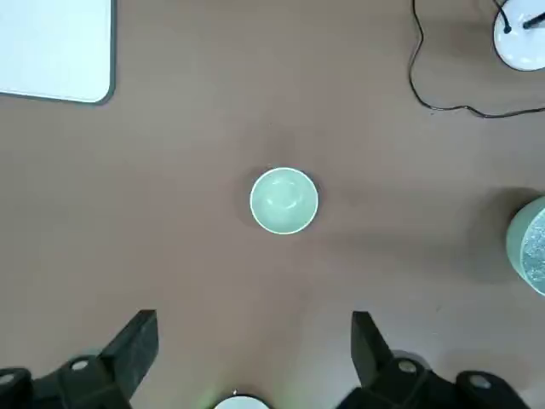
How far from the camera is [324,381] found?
71.8 cm

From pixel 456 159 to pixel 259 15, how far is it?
0.450 m

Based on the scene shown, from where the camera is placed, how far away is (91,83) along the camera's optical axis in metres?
0.591

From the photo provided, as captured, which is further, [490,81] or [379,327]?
[379,327]

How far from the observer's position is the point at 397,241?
0.656 meters

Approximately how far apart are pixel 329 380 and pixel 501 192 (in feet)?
1.722

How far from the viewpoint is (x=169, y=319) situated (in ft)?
2.259

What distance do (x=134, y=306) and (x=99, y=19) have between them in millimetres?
545

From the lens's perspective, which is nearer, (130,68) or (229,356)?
(130,68)

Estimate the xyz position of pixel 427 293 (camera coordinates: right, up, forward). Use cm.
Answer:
(31.8, -17.4, 67.8)

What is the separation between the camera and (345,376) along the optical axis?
71.6cm

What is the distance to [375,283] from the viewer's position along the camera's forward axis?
2.209 feet

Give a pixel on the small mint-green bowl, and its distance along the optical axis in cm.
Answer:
(283, 198), 62.7 cm

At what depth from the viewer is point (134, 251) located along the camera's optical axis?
0.660 m

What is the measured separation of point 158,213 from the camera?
0.645 meters

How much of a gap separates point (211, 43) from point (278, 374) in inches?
26.65

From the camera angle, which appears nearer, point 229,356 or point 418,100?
point 418,100

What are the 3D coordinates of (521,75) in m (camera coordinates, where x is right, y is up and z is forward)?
(0.449, 0.243, 0.594)
